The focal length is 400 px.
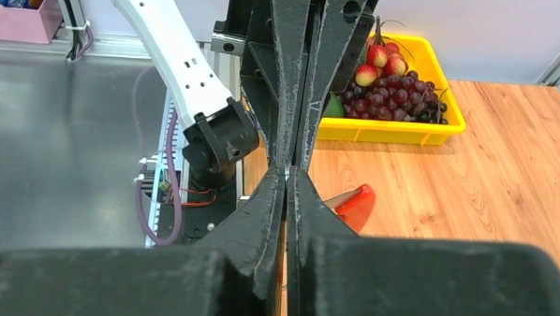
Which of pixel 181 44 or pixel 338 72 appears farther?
pixel 181 44

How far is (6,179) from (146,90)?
247 millimetres

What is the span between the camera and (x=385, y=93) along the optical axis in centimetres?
65.0

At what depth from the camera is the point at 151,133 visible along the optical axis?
0.64 meters

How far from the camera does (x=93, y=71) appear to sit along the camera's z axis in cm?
69.7

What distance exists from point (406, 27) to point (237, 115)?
1.532ft

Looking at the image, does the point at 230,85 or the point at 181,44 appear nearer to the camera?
the point at 181,44

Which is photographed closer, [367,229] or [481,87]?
[367,229]

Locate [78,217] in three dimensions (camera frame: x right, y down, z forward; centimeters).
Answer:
(-26.8, 7.8, 54.2)

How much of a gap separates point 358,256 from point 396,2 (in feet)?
2.61

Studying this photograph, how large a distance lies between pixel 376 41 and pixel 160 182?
17.10 inches

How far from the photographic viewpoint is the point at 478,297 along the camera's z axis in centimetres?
3.2

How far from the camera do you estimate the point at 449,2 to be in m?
0.74

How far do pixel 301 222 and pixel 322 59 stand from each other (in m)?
0.09

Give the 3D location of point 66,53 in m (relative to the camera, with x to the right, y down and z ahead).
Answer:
(-0.382, -0.188, 0.711)

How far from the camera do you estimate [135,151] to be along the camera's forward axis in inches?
24.17

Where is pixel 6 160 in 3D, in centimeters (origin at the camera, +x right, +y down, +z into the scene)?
(-38.9, 0.3, 57.3)

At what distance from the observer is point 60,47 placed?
0.72 metres

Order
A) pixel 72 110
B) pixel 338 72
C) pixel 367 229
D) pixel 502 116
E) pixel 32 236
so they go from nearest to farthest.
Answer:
pixel 338 72
pixel 32 236
pixel 367 229
pixel 72 110
pixel 502 116

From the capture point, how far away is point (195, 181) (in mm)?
585

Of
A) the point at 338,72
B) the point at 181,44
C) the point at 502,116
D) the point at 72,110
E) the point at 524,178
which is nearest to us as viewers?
the point at 338,72

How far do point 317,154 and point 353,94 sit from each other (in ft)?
0.40

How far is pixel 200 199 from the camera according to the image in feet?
1.89
